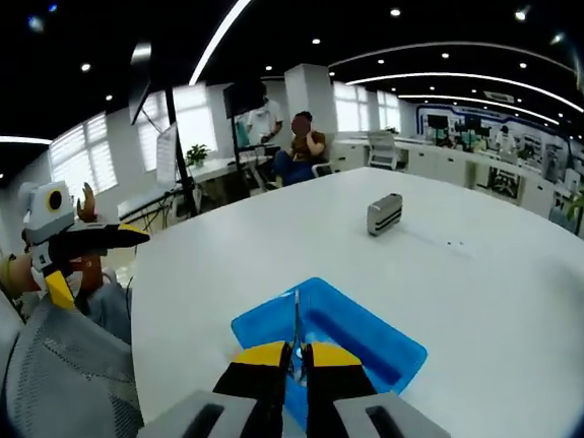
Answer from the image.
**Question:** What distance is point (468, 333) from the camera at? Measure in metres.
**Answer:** About 0.17 m from the camera.

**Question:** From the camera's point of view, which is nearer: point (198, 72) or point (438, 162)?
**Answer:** It's point (438, 162).

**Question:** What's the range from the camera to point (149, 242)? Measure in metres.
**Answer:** Approximately 0.56 m.

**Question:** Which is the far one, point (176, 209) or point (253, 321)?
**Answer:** Point (176, 209) is further.

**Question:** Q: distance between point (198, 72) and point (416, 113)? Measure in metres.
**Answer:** Best guess: 6.91 m.

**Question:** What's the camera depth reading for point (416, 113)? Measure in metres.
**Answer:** 6.02 m from the camera.

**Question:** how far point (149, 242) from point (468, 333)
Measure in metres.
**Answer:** About 0.78 m.

